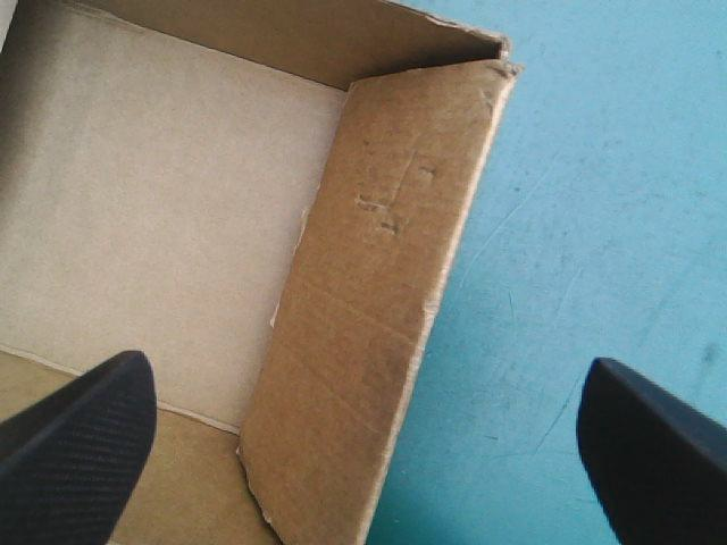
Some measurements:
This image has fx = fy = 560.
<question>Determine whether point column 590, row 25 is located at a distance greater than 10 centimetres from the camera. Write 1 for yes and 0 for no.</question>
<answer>1</answer>
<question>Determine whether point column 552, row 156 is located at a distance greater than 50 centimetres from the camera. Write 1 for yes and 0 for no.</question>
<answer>0</answer>
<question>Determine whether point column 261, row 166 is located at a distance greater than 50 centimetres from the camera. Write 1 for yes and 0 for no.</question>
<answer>0</answer>
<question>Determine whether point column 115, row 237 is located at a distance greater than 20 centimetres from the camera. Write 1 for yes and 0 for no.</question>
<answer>1</answer>
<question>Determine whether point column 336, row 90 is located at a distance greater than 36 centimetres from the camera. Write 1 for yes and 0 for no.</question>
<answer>0</answer>
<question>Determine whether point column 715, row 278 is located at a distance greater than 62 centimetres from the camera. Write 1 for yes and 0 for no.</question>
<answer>0</answer>
